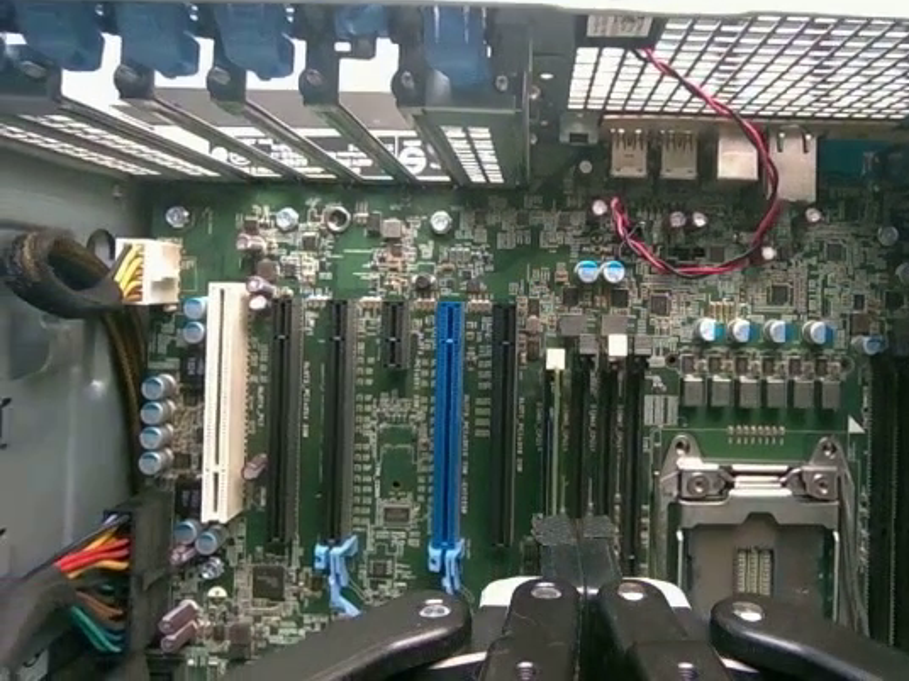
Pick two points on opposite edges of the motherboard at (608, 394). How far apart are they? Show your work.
Actual size ≈ 27.4 cm
Endpoints: (145, 430), (870, 375)
Size in the image = √((870 - 145)² + (430 - 375)²) = 727 px
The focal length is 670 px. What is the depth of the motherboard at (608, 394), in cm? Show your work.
Depth = focal length · actual size / size in the image = 670 · 27.4 / 727 = 25.3 cm
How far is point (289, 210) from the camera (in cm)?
25.4
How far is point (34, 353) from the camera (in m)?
0.20
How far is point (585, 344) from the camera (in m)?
0.24
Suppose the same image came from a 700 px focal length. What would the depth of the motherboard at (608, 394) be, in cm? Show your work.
Depth = focal length · actual size / size in the image = 700 · 27.4 / 727 = 26.4 cm
